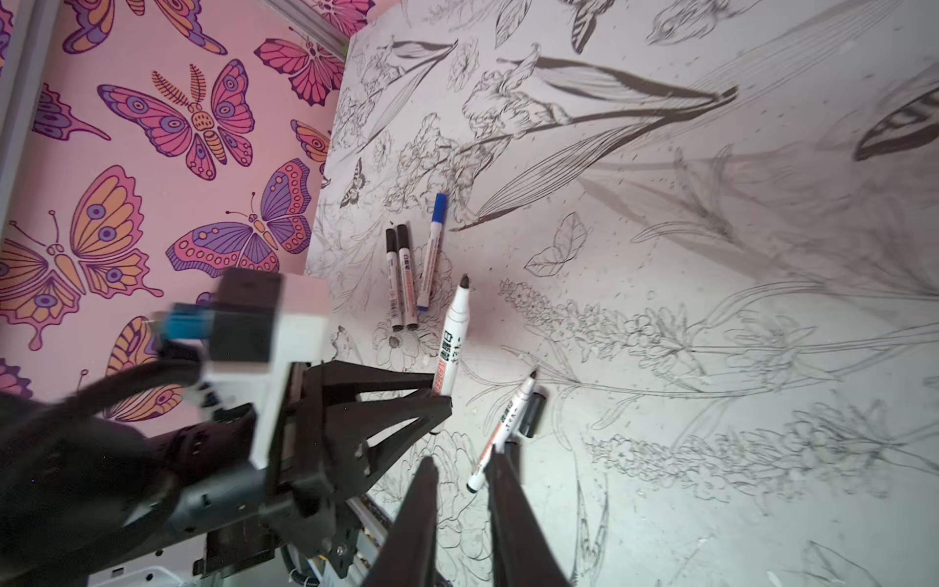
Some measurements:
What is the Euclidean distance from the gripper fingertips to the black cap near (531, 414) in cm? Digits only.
20.6

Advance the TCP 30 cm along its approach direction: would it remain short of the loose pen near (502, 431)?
no

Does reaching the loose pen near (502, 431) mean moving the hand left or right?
right

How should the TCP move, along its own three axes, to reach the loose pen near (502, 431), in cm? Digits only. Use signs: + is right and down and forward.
[4.0, 15.6, 14.8]

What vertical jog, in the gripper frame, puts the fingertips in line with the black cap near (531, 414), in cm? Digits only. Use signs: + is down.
13.3

